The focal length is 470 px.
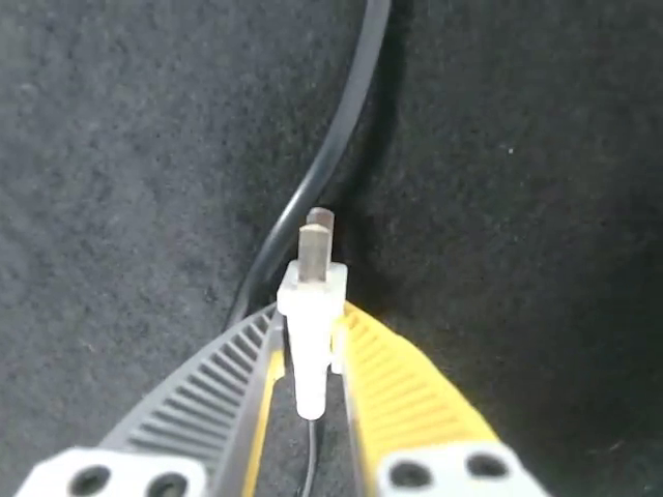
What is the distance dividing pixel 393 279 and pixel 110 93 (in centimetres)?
8.4

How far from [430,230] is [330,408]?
6.1 cm

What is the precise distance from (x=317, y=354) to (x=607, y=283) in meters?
0.078

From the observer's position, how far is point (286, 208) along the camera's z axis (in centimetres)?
11.3

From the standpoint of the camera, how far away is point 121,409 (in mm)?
142

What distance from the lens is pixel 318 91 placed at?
11.1cm

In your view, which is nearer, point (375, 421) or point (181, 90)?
point (375, 421)

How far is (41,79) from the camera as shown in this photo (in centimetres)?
11.2

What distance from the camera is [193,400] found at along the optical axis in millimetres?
89

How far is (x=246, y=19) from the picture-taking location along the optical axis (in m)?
0.106

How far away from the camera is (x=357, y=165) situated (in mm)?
116

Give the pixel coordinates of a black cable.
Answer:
(332, 145)

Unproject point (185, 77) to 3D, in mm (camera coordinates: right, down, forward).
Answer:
(-31, -39, 111)

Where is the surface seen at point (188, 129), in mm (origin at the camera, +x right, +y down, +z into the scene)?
(-32, -27, 115)

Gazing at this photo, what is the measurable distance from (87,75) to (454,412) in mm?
109

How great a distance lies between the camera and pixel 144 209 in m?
0.121

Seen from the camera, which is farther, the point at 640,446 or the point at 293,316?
the point at 640,446

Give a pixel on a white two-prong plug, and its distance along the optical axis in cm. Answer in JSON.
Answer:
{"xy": [313, 285], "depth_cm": 10.6}

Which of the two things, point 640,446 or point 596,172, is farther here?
point 640,446
